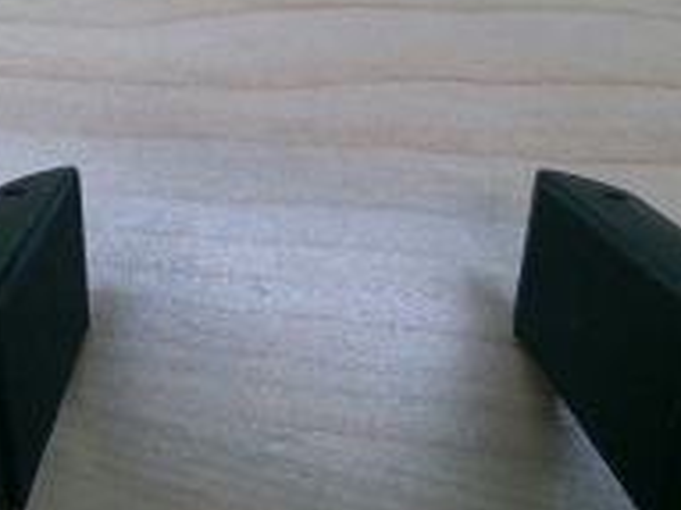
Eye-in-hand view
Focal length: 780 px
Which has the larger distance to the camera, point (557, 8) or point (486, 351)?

Point (557, 8).

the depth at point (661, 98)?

Approximately 5.4 in.

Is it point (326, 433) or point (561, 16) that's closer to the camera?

Point (326, 433).

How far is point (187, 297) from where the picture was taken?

Approximately 4.3 in.

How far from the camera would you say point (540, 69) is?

Approximately 5.3 in.

